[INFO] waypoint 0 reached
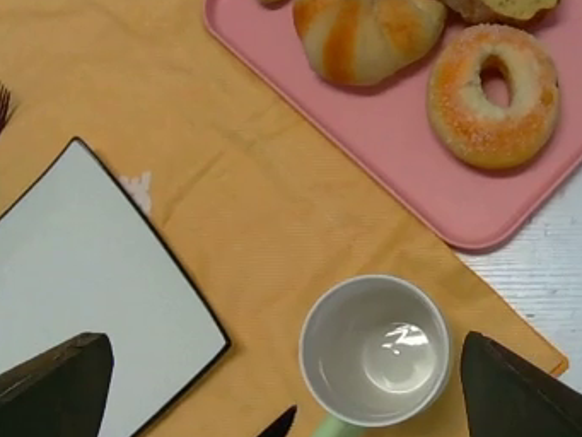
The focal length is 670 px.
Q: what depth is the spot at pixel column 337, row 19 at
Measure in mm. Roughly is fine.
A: approx. 462 millimeters
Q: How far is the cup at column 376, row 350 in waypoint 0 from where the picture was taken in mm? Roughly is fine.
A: approx. 441 millimeters
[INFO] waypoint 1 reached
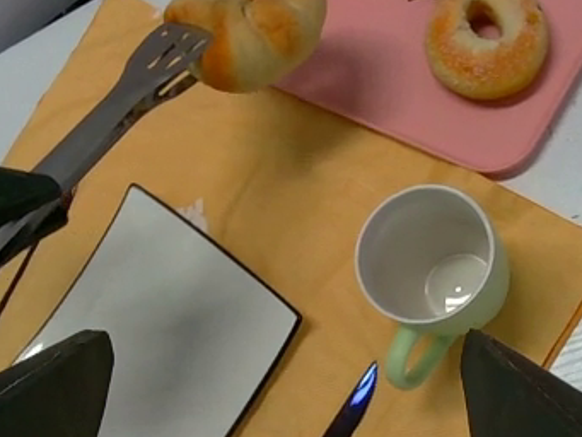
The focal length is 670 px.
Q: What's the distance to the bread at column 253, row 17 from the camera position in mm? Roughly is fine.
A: approx. 459 millimeters
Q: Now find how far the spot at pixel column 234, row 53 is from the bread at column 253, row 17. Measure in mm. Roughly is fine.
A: approx. 29 millimeters
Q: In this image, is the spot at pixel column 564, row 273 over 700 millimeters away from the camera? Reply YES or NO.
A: NO
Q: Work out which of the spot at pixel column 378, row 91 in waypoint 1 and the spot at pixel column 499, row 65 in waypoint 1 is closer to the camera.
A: the spot at pixel column 499, row 65 in waypoint 1
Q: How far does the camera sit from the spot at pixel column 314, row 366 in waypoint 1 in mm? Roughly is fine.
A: approx. 489 millimeters
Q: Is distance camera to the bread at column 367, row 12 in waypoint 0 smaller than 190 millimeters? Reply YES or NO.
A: NO
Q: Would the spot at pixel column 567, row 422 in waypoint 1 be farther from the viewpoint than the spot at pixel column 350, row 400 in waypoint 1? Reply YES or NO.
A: NO
